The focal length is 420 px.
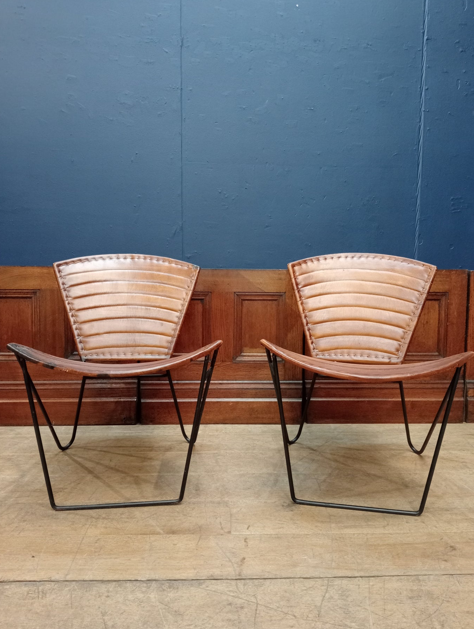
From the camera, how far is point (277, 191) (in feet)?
6.72

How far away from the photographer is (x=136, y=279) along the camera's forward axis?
1.77 m

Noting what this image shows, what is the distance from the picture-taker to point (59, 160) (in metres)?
2.00

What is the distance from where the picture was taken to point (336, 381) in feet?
6.66

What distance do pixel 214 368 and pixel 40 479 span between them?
2.95ft

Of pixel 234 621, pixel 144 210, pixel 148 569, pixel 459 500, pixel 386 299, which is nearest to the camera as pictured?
pixel 234 621

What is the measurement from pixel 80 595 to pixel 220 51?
7.06ft

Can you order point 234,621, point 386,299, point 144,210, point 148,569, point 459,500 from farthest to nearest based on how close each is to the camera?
point 144,210, point 386,299, point 459,500, point 148,569, point 234,621

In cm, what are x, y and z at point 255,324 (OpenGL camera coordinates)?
(9, -5, -205)

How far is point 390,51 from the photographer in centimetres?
204

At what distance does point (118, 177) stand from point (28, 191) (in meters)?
0.43

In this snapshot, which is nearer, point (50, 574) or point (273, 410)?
point (50, 574)

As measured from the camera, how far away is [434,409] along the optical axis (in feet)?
6.69

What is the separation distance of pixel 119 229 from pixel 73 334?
0.60m

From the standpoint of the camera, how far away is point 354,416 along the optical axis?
79.9 inches

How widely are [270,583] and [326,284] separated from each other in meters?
1.13

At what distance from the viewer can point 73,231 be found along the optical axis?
6.65 ft

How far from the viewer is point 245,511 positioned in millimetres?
1253

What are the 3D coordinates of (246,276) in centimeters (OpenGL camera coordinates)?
(4, 18, -202)

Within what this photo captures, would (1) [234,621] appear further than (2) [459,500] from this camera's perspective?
No

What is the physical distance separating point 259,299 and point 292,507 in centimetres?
100

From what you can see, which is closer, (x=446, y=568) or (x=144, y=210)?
(x=446, y=568)

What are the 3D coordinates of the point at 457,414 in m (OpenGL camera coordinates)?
(1.07, -0.49, -2.05)
